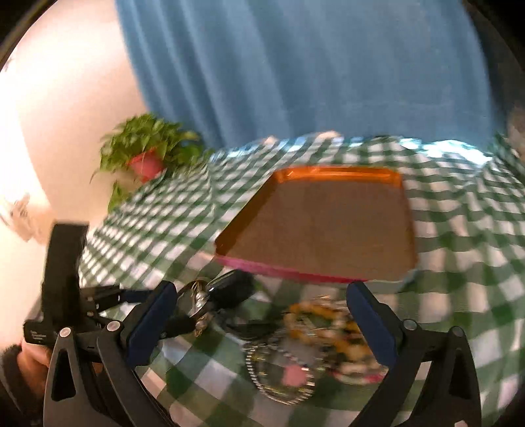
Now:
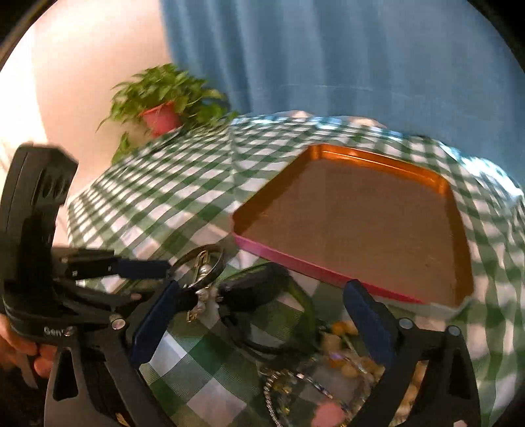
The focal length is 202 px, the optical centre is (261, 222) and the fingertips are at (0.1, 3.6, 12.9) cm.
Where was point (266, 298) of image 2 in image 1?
[243, 295]
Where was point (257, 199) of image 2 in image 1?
[233, 225]
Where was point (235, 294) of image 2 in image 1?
[218, 294]
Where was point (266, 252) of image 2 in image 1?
[242, 264]
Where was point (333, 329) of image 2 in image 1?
[290, 309]
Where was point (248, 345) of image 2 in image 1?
[231, 327]
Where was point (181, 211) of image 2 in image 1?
[176, 245]
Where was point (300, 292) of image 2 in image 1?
[273, 291]
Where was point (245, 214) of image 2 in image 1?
[224, 239]
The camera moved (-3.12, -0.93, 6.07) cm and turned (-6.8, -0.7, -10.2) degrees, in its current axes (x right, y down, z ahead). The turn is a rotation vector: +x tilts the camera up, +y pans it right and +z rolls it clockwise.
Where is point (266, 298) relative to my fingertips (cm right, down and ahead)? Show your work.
In image 1: (243, 295)
Lens distortion: small
With the camera's turn undone = (243, 295) rotated by (6.8, 0.7, 10.2) degrees = (236, 265)
Shift in y = 265 - 298 = -33 px
Pixels from centre = 265 - 222 = 43 px
Depth = (focal length × move down - pixels from centre × move ahead) / shift = (202 × (-0.93) - 43 × 6.07) / (-33) = (-187.86 - 261.01) / (-33) = -448.87 / (-33) = 13.6 cm
Right of the camera ≈ 0.4 cm
Down from the camera ≈ 5.3 cm
From the fingertips = (right, down, depth) - fingertips = (0.4, 5.3, 13.6) - (0.1, 3.6, 12.9) = (0.3, 1.7, 0.7) cm
Between the fingers? maybe
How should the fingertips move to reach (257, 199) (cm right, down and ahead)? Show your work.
In image 1: (233, 225)
Lens distortion: small
With the camera's turn undone = (233, 225) rotated by (6.8, 0.7, 10.2) degrees = (237, 196)
Shift in x = 237 - 257 = -20 px
Pixels from centre = 237 - 261 = -24 px
Depth = (focal length × move right - pixels from centre × move ahead) / shift = (202 × (-3.12) - (-24) × 6.07) / (-20) = (-630.24 - (-145.68)) / (-20) = -484.56 / (-20) = 24.2 cm
Right of the camera = (x - centre x) × depth / focal length = (257 - 261) × 24.2 / 202 = -0.5 cm
Down from the camera = (y - centre y) × depth / focal length = (199 - 222) × 24.2 / 202 = -2.8 cm
From the fingertips = (right, down, depth) - fingertips = (-0.5, -2.8, 24.2) - (0.1, 3.6, 12.9) = (-0.6, -6.4, 11.3) cm
Between the fingers? no
